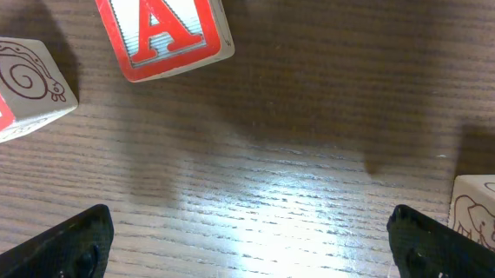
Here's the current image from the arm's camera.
how far to strafe and how far to raise or lower to aim at the snail block at (20,79)
Reply in plain English.

Aligning the claw with the snail block at (20,79) in the gripper frame takes 7.5 cm to the left and 4.4 cm up.

how far to strafe and how far to raise or lower to aim at the elephant block at (488,218)
Reply in plain English.

Aligning the claw with the elephant block at (488,218) in the gripper frame takes 7.9 cm to the right and 0.5 cm up.

Would moving the gripper 3 cm in its pointing direction leave it still before the snail block at (20,79)? Answer yes or no.

No

